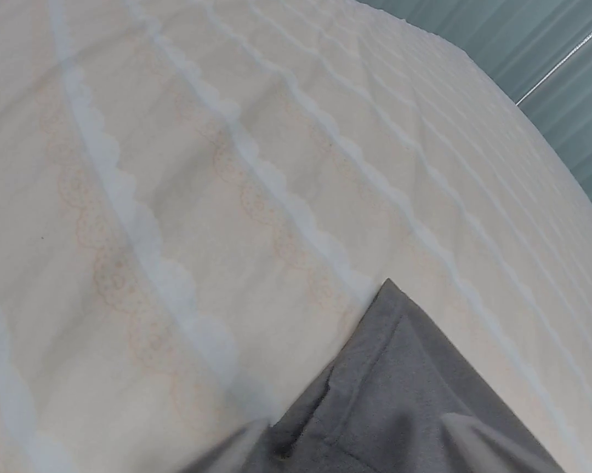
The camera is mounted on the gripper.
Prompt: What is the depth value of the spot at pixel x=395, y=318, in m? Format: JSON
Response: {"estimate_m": 0.138}

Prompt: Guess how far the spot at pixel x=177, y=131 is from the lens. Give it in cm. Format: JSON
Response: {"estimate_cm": 16.2}

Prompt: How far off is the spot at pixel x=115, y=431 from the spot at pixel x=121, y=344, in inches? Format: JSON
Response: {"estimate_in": 1.3}

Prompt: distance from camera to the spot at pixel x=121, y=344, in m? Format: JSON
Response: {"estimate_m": 0.098}

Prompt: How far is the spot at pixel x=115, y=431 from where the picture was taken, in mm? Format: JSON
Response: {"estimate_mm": 80}

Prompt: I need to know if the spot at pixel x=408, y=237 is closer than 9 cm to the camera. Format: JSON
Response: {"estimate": false}

